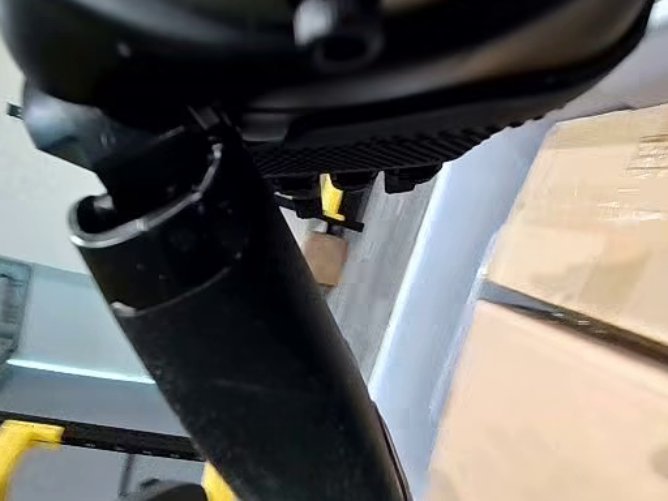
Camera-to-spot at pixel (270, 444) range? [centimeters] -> approx. 7.2cm
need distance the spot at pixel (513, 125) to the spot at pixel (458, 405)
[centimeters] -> approx. 43.9cm
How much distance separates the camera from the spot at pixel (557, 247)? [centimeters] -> approx. 40.8cm
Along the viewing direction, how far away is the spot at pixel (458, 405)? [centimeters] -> approx. 45.1cm
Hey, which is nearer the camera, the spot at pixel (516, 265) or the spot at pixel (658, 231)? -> the spot at pixel (658, 231)
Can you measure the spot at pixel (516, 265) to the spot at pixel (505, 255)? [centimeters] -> approx. 2.0cm
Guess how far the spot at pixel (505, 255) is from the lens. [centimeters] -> approx. 45.8cm
